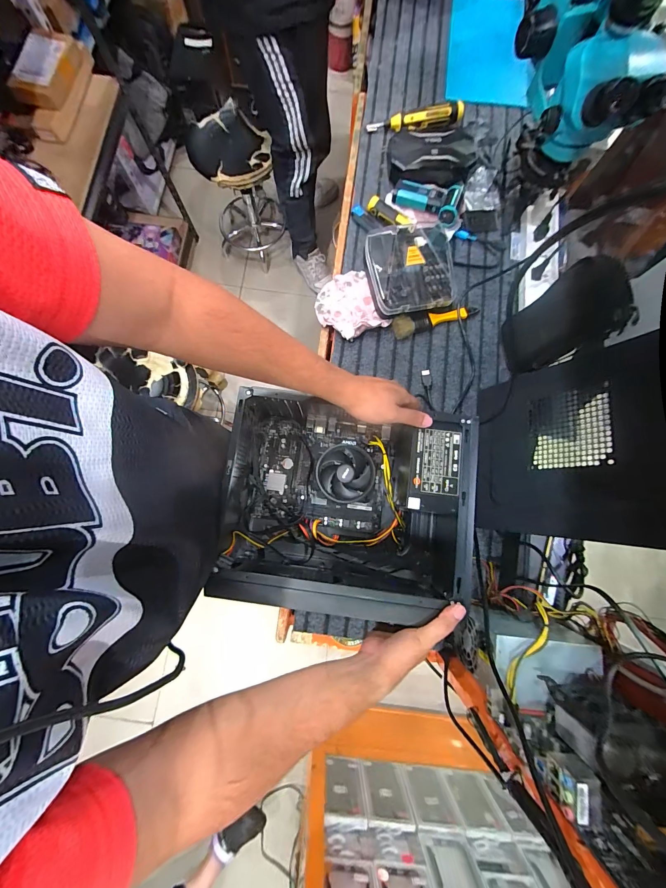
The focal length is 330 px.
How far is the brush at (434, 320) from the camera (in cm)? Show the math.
Opposite edges: (393, 334), (476, 308)
True size across the view: about 17.8 cm
Size in pixels = sqrt((476 - 393)^2 + (334 - 308)^2) = 87 px
Depth = focal length * true size / size in pixels = 330 * 17.8 / 87 = 67.5 cm
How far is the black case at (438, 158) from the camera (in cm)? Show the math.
Opposite edges: (386, 162), (479, 157)
True size across the view: about 20.5 cm
Size in pixels = sqrt((479 - 386)^2 + (162 - 157)^2) = 93 px
Depth = focal length * true size / size in pixels = 330 * 20.5 / 93 = 72.7 cm
